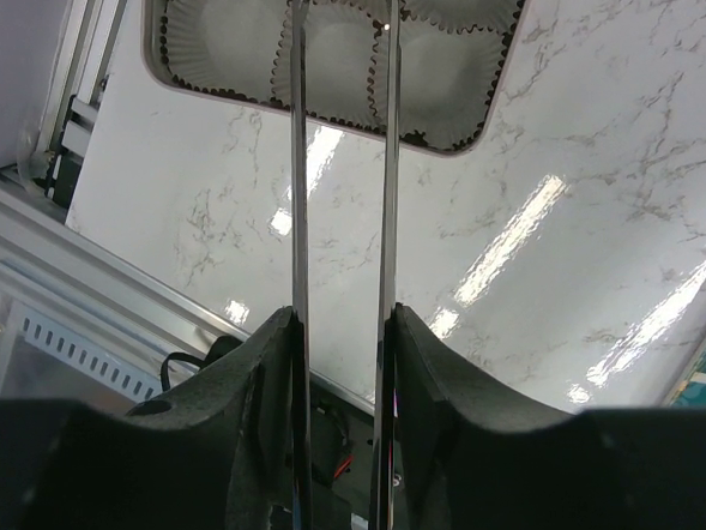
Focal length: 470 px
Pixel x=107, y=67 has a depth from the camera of 12.8 inches.
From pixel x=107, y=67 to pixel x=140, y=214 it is 4.1 inches.
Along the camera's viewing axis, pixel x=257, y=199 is 12.7 inches out.
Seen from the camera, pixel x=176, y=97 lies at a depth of 11.9 inches.
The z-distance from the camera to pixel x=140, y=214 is 13.5 inches.
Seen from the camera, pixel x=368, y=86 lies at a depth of 9.8 inches.
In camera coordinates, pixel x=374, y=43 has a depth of 9.4 inches.
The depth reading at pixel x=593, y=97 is 10.5 inches.
